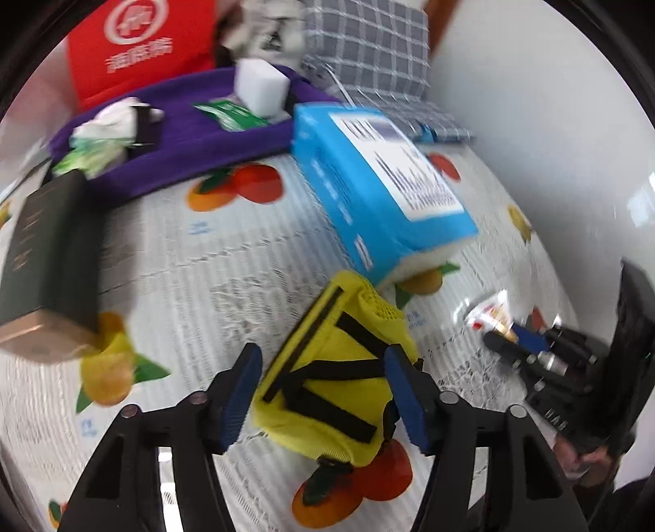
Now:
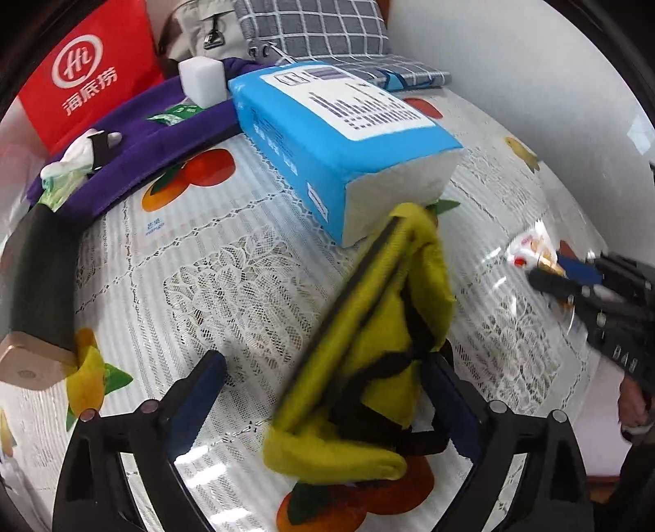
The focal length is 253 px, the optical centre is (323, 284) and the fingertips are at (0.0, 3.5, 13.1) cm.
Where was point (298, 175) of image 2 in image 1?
[351, 226]
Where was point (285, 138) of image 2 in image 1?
[352, 194]
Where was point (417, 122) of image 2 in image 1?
[453, 209]
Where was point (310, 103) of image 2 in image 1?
[377, 167]
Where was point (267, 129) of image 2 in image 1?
[331, 173]
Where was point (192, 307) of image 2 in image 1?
[241, 317]
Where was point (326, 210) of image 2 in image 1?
[370, 264]
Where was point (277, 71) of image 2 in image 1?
[343, 112]
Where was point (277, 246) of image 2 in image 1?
[319, 279]
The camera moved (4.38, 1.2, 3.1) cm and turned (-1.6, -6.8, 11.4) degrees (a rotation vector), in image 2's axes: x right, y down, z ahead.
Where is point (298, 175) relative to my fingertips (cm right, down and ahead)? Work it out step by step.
Same point in image 1: (351, 226)
Lens distortion: small
Without the rotation = (351, 226) rotated by (1.6, 6.8, -11.4) degrees = (369, 210)
Parallax in x = 369 - 298 = 71 px
Pixels from centre = 369 - 323 = 46 px
Depth = (focal length · move right - pixels from centre · move ahead) / parallax = (253 · 4.38 - 46 · 3.1) / 71 = (1108.14 - 142.6) / 71 = 965.54 / 71 = 13.6 cm
Right of the camera ≈ -1.5 cm
Down from the camera ≈ -6.3 cm
Offset = (right, down, depth) - fingertips = (-1.5, -6.3, 13.6) - (0.0, 3.5, 13.1) = (-1.5, -9.8, 0.5) cm
If I closed now, would that point be between the fingertips? no
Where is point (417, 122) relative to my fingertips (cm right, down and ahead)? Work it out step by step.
Same point in image 1: (453, 209)
Lens distortion: large, but it has little effect on this depth
Without the rotation = (453, 209) rotated by (1.6, 6.8, -11.4) degrees = (475, 166)
Parallax in x = 475 - 417 = 58 px
Pixels from centre = 475 - 323 = 152 px
Depth = (focal length · move right - pixels from centre · move ahead) / parallax = (253 · 4.38 - 152 · 3.1) / 58 = (1108.14 - 471.2) / 58 = 636.94 / 58 = 11.0 cm
Right of the camera ≈ 5.2 cm
Down from the camera ≈ -8.8 cm
Offset = (right, down, depth) - fingertips = (5.2, -8.8, 11.0) - (0.0, 3.5, 13.1) = (5.2, -12.3, -2.1) cm
If I closed now, would that point be between the fingertips? no
